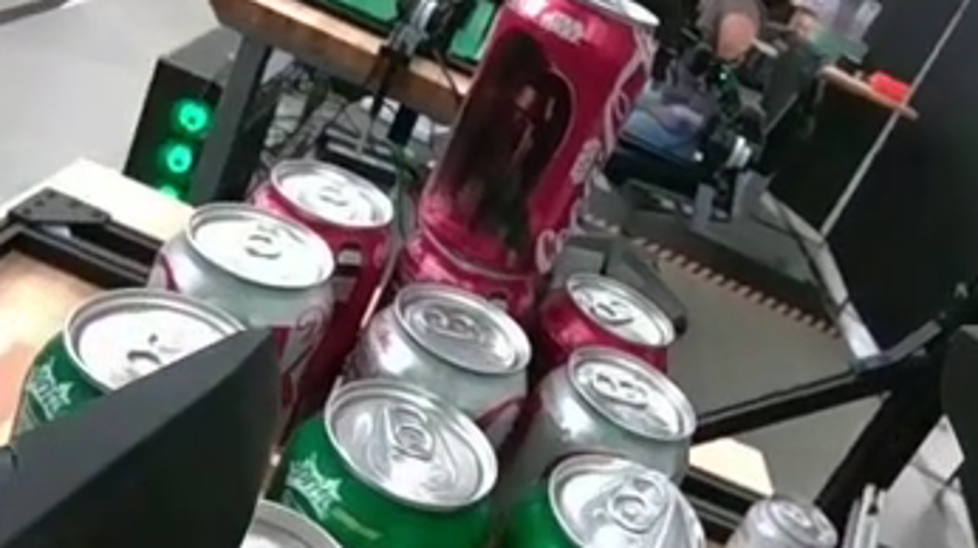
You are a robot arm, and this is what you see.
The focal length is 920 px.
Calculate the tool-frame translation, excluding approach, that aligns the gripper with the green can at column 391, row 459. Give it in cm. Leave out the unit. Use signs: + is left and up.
[5.2, -9.8]

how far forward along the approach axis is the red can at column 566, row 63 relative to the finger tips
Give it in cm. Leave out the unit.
25.3

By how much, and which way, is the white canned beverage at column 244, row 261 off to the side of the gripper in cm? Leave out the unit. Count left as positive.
11.2

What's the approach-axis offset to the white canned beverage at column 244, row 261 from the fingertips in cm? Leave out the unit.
19.6

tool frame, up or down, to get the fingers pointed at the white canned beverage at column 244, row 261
down

